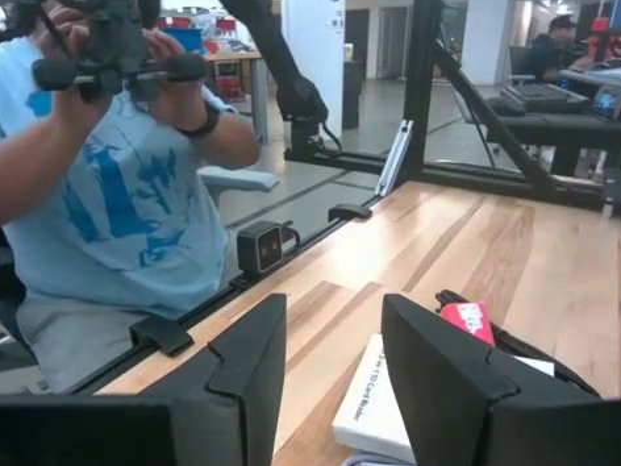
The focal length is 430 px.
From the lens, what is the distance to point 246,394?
0.06 meters

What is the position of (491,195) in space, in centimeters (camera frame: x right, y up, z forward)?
(30.1, 6.3, 72.4)

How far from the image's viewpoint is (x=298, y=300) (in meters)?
0.43

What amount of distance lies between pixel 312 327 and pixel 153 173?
0.997 ft

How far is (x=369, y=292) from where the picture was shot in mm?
443

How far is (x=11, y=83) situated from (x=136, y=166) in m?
0.17

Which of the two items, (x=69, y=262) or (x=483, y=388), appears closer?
(x=483, y=388)

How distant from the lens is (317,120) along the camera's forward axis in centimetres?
89.0

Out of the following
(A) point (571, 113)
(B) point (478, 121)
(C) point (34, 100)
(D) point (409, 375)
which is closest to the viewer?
(D) point (409, 375)

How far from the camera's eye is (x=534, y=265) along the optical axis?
19.72 inches

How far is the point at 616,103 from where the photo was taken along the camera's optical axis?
1.01 metres

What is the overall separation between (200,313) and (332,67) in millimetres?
3599

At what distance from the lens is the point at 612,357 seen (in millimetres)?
357

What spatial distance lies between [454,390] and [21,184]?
0.49m

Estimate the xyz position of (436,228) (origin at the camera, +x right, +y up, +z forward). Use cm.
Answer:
(17.2, 0.6, 59.5)

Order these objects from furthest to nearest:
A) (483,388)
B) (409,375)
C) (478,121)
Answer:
(478,121) > (409,375) > (483,388)

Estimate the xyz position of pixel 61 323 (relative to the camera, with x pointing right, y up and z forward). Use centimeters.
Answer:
(-31.8, -11.5, 52.9)

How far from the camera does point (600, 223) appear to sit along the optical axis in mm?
616

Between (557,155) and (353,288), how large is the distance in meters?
0.88

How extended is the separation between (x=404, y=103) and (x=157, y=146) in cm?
43.6

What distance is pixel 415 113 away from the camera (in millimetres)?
756

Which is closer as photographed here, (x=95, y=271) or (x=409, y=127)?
(x=95, y=271)
